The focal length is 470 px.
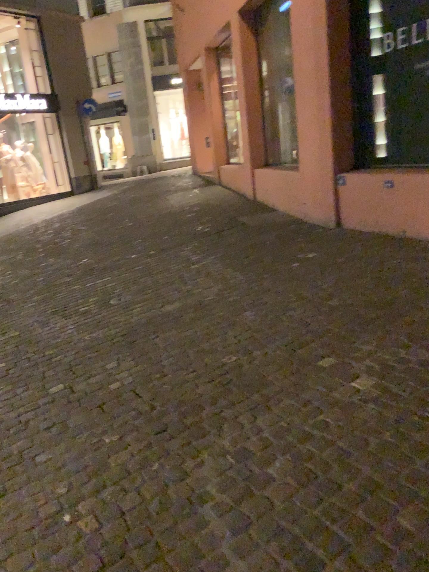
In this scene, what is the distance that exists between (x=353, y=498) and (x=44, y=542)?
119 cm

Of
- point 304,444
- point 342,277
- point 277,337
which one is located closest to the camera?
point 304,444

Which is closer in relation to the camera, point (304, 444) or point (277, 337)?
point (304, 444)

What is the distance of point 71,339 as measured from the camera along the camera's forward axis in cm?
393

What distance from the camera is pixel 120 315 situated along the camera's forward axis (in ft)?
14.0

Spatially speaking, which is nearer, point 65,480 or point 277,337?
point 65,480

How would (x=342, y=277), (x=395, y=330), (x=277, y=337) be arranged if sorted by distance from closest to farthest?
(x=395, y=330), (x=277, y=337), (x=342, y=277)

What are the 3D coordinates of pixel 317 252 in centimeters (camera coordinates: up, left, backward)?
(29, -109, -496)

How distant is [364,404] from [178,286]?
2761 mm

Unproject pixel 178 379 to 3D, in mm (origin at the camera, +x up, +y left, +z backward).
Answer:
(-615, 214, -2906)

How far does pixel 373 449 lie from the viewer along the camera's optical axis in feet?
6.47

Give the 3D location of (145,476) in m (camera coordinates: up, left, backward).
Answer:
(-0.87, 0.30, -2.10)

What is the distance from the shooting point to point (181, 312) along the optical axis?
4027 mm

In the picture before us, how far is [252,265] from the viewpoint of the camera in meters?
4.95

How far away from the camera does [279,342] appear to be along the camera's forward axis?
10.4 feet

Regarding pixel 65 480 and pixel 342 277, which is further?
pixel 342 277

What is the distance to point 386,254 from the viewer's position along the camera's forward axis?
14.7 feet

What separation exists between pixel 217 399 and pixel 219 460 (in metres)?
0.52

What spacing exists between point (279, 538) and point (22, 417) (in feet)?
5.98

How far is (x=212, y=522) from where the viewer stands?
5.76 feet

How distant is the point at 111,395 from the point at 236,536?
4.61ft

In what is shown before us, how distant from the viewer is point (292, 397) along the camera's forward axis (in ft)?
8.13

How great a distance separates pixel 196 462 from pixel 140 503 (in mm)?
303
